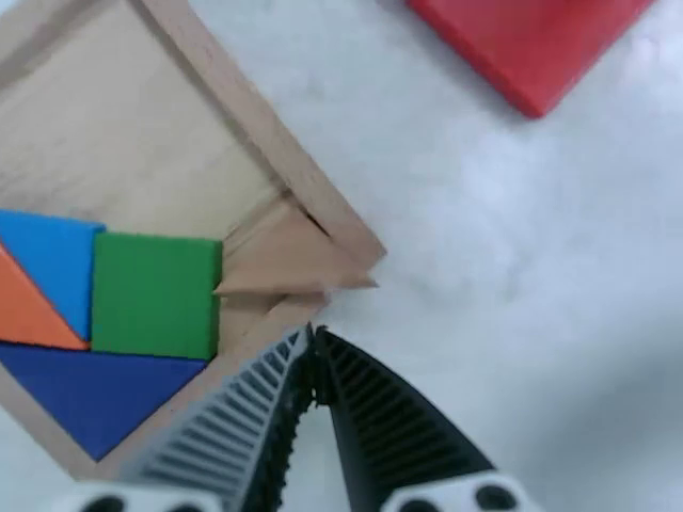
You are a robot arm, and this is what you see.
Q: Camera distance of the spot at pixel 363,299 in centimeters? Number only.
A: 15.1
Q: Calculate the distance from the spot at pixel 63,328 to the spot at pixel 393,297. I need it in centimeters. Number only.
A: 9.8
Q: Camera distance of the spot at pixel 134,83 in centimeters? Number only.
A: 14.5
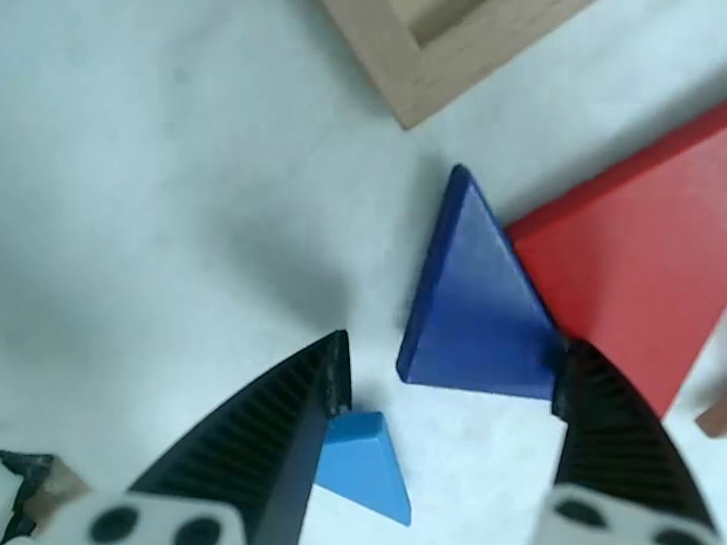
Q: Camera distance of the spot at pixel 669,115 in centimeters? Number only.
A: 10.2
Q: Calculate the distance from the spot at pixel 575,336 to the spot at pixel 39,504. I need it in centimeters. Number only.
A: 14.5
Q: Camera distance of the spot at pixel 644,345 in centimeters? Number only.
A: 11.1
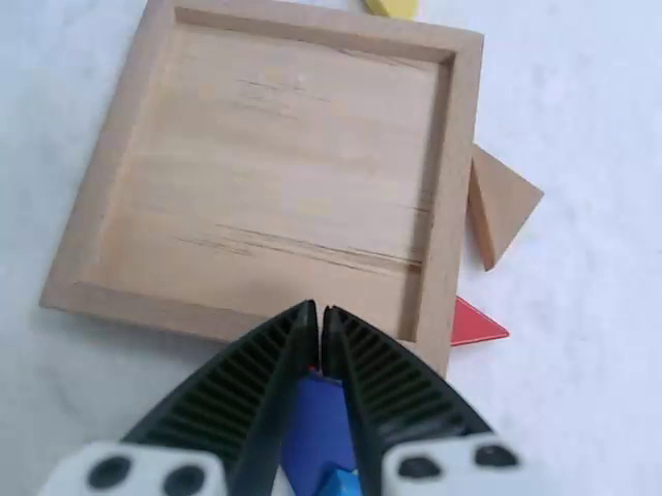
Q: Camera distance of the spot at pixel 247,184 in centimeters? Number only.
A: 15.5
Q: Calculate the distance from the spot at pixel 254,35 to the spot at pixel 384,439. I need it in centimeters. Number only.
A: 14.7
Q: Camera distance of the spot at pixel 254,35 in centimeters? Number only.
A: 17.0
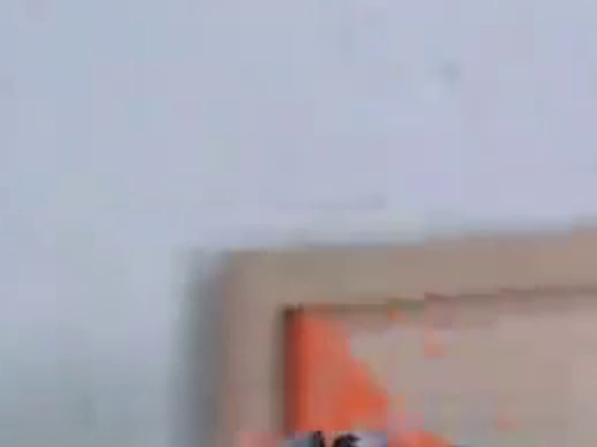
Q: Camera distance of the spot at pixel 268,362 in centimeters? Number only.
A: 16.3
Q: Calculate the distance from the spot at pixel 579,337 to the spot at pixel 496,392. I need it in centimeters. Number only.
A: 1.6
Q: Camera distance of the spot at pixel 579,337 in centimeters? Number only.
A: 16.3
